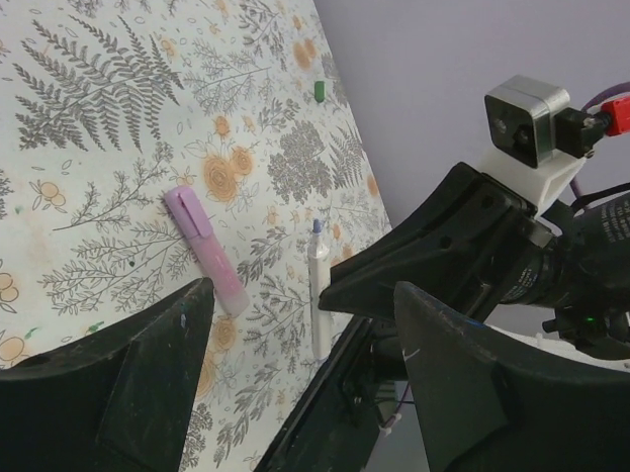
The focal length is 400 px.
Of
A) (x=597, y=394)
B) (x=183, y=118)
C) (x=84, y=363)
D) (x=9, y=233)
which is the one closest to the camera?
(x=597, y=394)

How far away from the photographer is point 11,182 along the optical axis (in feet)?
0.73

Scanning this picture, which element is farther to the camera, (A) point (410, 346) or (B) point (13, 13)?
(B) point (13, 13)

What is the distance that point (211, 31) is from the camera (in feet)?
1.32

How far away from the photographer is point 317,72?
58.8cm

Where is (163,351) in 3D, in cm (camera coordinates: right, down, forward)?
(-3.8, 2.9, 9.7)

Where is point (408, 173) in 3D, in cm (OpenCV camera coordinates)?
(16.7, -11.3, 71.8)

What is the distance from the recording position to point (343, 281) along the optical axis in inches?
9.18

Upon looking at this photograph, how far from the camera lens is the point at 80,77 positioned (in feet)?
0.89

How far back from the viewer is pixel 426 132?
2.229 ft

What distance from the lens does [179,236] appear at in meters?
0.32

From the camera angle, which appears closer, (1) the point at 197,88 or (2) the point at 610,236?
(2) the point at 610,236

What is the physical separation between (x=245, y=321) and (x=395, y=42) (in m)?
0.52

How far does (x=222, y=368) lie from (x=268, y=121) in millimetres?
275

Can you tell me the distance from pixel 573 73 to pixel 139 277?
0.63m

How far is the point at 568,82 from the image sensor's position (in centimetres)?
57.5

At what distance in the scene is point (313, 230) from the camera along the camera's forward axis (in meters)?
0.21

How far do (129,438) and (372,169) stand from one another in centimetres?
69.6

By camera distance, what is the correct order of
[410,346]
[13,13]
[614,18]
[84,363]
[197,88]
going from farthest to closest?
[614,18] → [197,88] → [13,13] → [410,346] → [84,363]

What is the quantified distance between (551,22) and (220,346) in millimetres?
608

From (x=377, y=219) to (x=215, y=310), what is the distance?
15.82 inches

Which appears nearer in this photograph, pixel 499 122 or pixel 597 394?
pixel 597 394

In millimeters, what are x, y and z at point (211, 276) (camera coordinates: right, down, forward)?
(-86, 34, 328)
